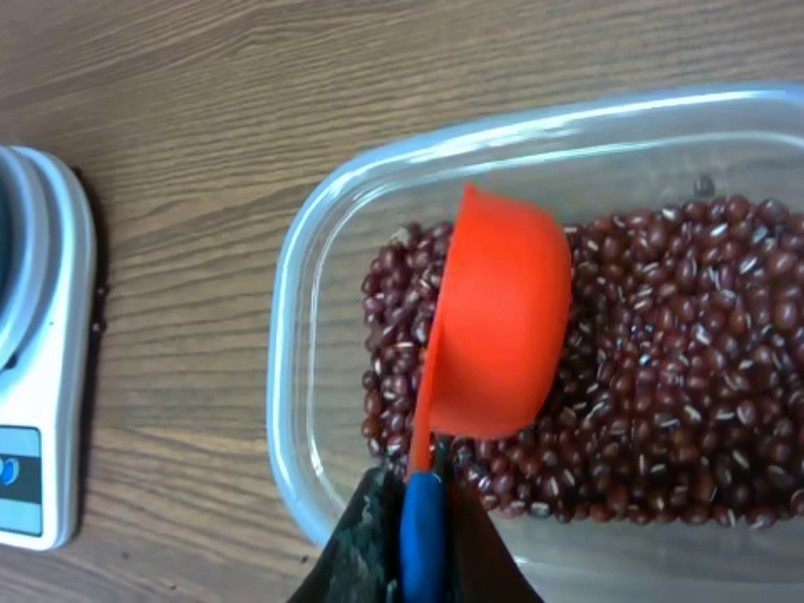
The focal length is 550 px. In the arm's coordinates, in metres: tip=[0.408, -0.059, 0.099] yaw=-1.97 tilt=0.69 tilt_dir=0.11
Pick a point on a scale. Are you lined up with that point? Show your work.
Scale: pixel (2, 417)
Spot straight below the gripper: (524, 454)
Gap right in the picture ≈ -0.286 m
Gap up in the picture ≈ 0.001 m
Picture right, in the arm's axes = (cos(yaw), sin(yaw)) = (cos(-1.97), sin(-1.97)) = (-0.389, -0.921)
Picture up, in the arm's axes = (-sin(yaw), cos(yaw)) = (0.921, -0.389)
Move = gap right × picture right + gap up × picture up = -0.286 × (-0.389, -0.921) + 0.001 × (0.921, -0.389) = (0.112, 0.263) m
Goal = tip + move = (0.408, -0.059) + (0.112, 0.263) = (0.520, 0.204) m
Distance to move = √(0.112² + 0.263²) = 0.286 m
Lined up (within 0.02 m)? 0.286 ≥ 0.02, so no
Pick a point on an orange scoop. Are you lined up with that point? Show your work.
Orange scoop: pixel (498, 319)
Spot straight below the gripper: (524, 454)
Gap right in the picture ≈ 0.007 m (measured in the arm's xy plane; from this camera angle, the point appears left of the landing spot)
Gap up in the picture ≈ 0.034 m
Picture right, in the arm's axes = (cos(yaw), sin(yaw)) = (cos(-1.97), sin(-1.97)) = (-0.389, -0.921)
Picture up, in the arm's axes = (-sin(yaw), cos(yaw)) = (0.921, -0.389)
Move = gap right × picture right + gap up × picture up = 0.007 × (-0.389, -0.921) + 0.034 × (0.921, -0.389) = (0.029, -0.020) m
Goal = tip + move = (0.408, -0.059) + (0.029, -0.020) = (0.437, -0.079) m
Distance to move = √(0.029² + (-0.020)²) = 0.035 m
Lined up (within 0.02 m)? 0.035 ≥ 0.02, so no
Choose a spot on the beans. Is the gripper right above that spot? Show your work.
Beans: pixel (706, 369)
Spot straight below the gripper: (524, 454)
Gap right in the picture ≈ 0.051 m
Gap up in the picture ≈ 0.026 m
Picture right, in the arm's axes = (cos(yaw), sin(yaw)) = (cos(-1.97), sin(-1.97)) = (-0.389, -0.921)
Picture up, in the arm's axes = (-sin(yaw), cos(yaw)) = (0.921, -0.389)
Move = gap right × picture right + gap up × picture up = 0.051 × (-0.389, -0.921) + 0.026 × (0.921, -0.389) = (0.004, -0.057) m
Goal = tip + move = (0.408, -0.059) + (0.004, -0.057) = (0.412, -0.116) m
Distance to move = √(0.004² + (-0.057)²) = 0.057 m
Lined up (within 0.02 m)? 0.057 ≥ 0.02, so no
